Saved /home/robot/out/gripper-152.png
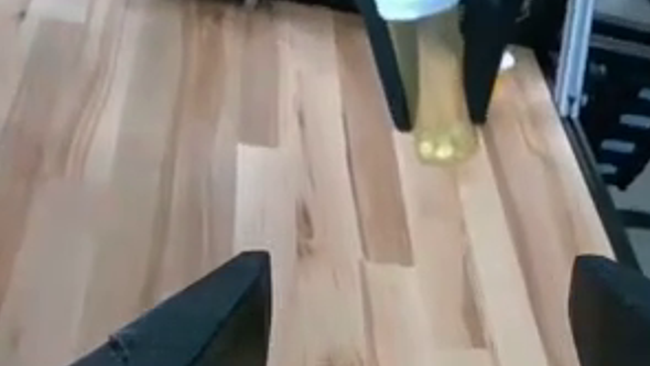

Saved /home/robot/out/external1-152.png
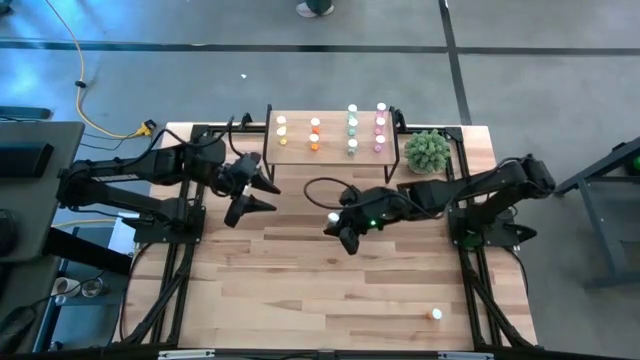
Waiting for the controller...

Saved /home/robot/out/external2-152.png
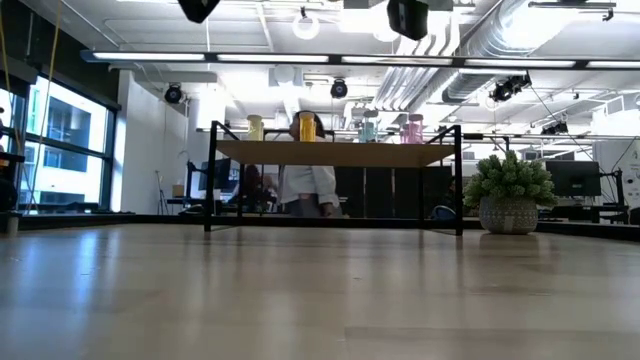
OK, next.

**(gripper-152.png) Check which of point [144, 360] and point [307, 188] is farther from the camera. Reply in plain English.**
Seen from the camera, of point [144, 360] and point [307, 188] the further one is point [307, 188].

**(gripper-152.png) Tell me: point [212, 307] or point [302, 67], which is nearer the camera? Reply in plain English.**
In the depth comparison of point [212, 307] and point [302, 67], the closer one is point [212, 307].

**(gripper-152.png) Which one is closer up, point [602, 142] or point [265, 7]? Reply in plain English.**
Between point [602, 142] and point [265, 7], the one that comes first in depth is point [265, 7].

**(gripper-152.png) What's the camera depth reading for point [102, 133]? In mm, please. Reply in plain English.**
Measured from the camera, point [102, 133] is 531 mm away.

